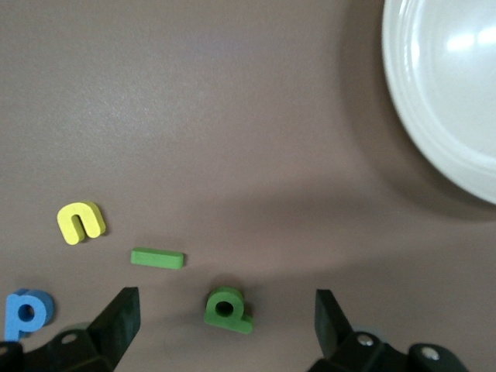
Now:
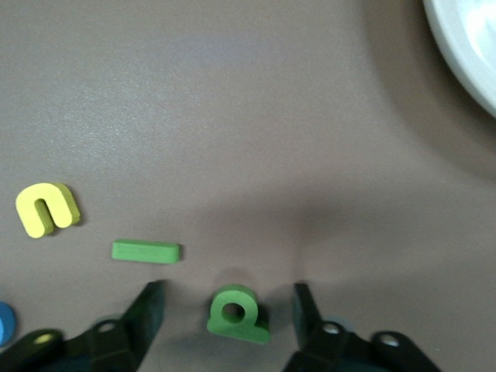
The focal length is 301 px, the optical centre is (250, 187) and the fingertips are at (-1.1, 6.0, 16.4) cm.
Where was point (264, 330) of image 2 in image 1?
[248, 323]
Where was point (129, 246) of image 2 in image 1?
[144, 254]
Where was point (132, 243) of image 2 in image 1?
[146, 252]
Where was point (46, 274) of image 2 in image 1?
[79, 272]
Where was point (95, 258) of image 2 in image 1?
[117, 261]
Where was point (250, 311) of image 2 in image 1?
[237, 308]
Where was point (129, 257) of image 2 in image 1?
[144, 263]
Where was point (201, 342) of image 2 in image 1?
[199, 331]
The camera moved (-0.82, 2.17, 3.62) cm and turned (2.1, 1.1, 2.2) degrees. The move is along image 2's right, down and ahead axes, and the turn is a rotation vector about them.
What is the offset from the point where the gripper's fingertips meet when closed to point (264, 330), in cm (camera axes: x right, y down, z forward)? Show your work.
In image 1: (248, 323)
Lens distortion: small, but the shift is too small to rely on once the turn is undone
Estimated depth ≈ 14.9 cm
Right of the camera = (x - centre x) × depth / focal length = (264 - 250) × 14.9 / 301 = 0.7 cm
Down from the camera = (y - centre y) × depth / focal length = (330 - 187) × 14.9 / 301 = 7.1 cm
From the fingertips = (right, down, depth) - fingertips = (0.7, 7.1, 14.9) - (-1.1, 6.0, 16.4) = (1.8, 1.1, -1.5) cm
If I closed now, would that point be between the fingertips? maybe
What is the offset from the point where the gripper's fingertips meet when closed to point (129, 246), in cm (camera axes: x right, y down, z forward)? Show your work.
In image 1: (144, 254)
Lens distortion: small
With the camera's turn undone = (144, 254) rotated by (-2.1, -1.1, -2.2) degrees = (139, 270)
Shift in y = 270 - 246 = 24 px
Pixels from centre = 270 - 187 = 83 px
Depth = (focal length × move down - pixels from centre × move ahead) / shift = (301 × 2.17 - 83 × 3.62) / 24 = (653.17 - 300.46) / 24 = 352.71 / 24 = 14.7 cm
Right of the camera = (x - centre x) × depth / focal length = (129 - 250) × 14.7 / 301 = -5.9 cm
Down from the camera = (y - centre y) × depth / focal length = (246 - 187) × 14.7 / 301 = 2.9 cm
From the fingertips = (right, down, depth) - fingertips = (-5.9, 2.9, 14.7) - (-1.1, 6.0, 16.4) = (-4.8, -3.1, -1.7) cm
If I closed now, would that point be between the fingertips? no
